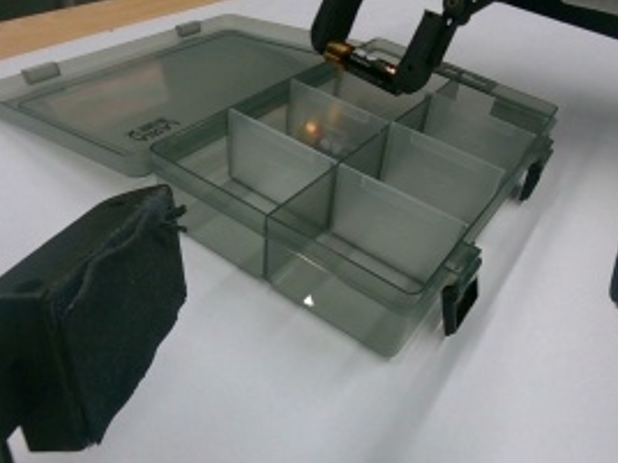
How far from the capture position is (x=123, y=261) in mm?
78

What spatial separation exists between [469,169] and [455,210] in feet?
0.083

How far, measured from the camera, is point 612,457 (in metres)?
0.172

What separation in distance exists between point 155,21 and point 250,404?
0.348 m

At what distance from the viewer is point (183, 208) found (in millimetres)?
225

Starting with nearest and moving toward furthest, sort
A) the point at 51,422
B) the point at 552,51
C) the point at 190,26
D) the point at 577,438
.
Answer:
the point at 51,422
the point at 577,438
the point at 190,26
the point at 552,51

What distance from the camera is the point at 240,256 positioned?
221 millimetres

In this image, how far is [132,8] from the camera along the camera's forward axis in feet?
1.567

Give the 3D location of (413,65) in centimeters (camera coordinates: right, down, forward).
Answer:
(5.3, -8.3, 24.6)

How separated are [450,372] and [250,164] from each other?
13.8cm

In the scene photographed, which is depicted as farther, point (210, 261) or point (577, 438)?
point (210, 261)

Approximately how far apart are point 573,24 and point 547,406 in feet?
1.959

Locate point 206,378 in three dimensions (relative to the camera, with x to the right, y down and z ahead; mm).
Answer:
(-37, 53, 186)

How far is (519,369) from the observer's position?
19.8 cm

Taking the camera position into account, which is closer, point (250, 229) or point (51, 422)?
point (51, 422)

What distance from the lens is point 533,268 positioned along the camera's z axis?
244 mm

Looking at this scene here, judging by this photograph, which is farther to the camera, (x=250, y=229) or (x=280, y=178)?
(x=280, y=178)

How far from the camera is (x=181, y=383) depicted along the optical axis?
184 millimetres

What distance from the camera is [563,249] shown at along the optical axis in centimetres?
25.7

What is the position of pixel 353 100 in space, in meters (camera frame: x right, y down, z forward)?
(0.029, -0.083, 0.315)

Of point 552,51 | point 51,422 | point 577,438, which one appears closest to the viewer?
point 51,422

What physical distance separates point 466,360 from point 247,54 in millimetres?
291

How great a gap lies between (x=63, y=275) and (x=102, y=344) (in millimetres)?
12
